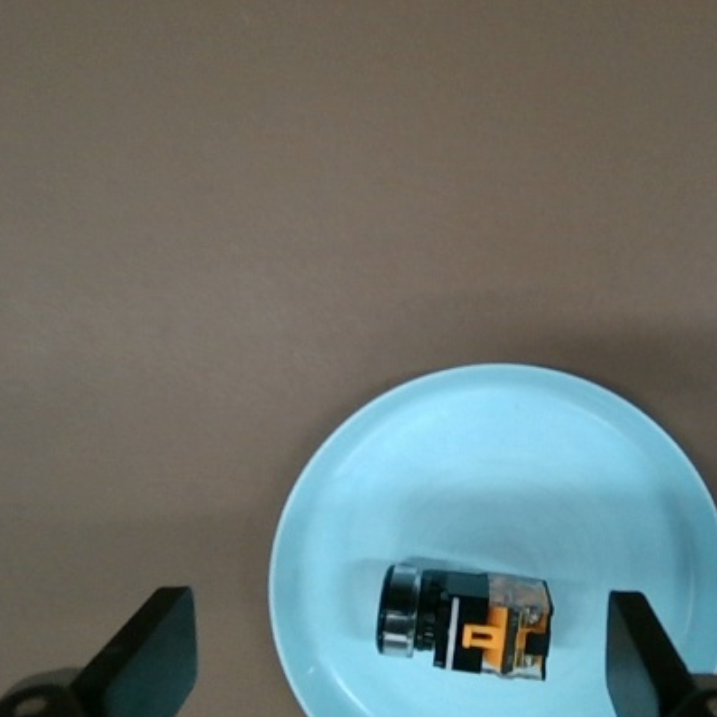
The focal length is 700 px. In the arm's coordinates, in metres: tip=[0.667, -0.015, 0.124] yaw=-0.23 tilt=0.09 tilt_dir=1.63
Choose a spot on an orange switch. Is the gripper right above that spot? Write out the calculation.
Orange switch: at (465, 620)
Where the gripper would land: (429, 511)
Error right in the picture ≈ 0.015 m
Error up in the picture ≈ -0.036 m
Picture right, in the arm's axes = (cos(yaw), sin(yaw)) = (cos(-0.23), sin(-0.23)) = (0.974, -0.228)
Picture up, in the arm's axes = (-sin(yaw), cos(yaw)) = (0.228, 0.974)
Move = error right × picture right + error up × picture up = 0.015 × (0.974, -0.228) + (-0.036) × (0.228, 0.974) = (0.006, -0.038) m
New position = tip + move = (0.667, -0.015) + (0.006, -0.038) = (0.673, -0.053) m
Distance to move = √(0.006² + (-0.038)²) = 0.038 m
Lined up (within 0.02 m)? 0.038 ≥ 0.02, so no
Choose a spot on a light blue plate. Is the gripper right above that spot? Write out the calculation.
Light blue plate: at (403, 484)
Where the gripper would land: (429, 511)
Error right in the picture ≈ -0.011 m
Error up in the picture ≈ 0.011 m
Picture right, in the arm's axes = (cos(yaw), sin(yaw)) = (cos(-0.23), sin(-0.23)) = (0.974, -0.228)
Picture up, in the arm's axes = (-sin(yaw), cos(yaw)) = (0.228, 0.974)
Move = error right × picture right + error up × picture up = -0.011 × (0.974, -0.228) + 0.011 × (0.228, 0.974) = (-0.008, 0.013) m
New position = tip + move = (0.667, -0.015) + (-0.008, 0.013) = (0.659, -0.002) m
Distance to move = √((-0.008)² + 0.013²) = 0.015 m
Lined up (within 0.02 m)? 0.015 < 0.02, so yes
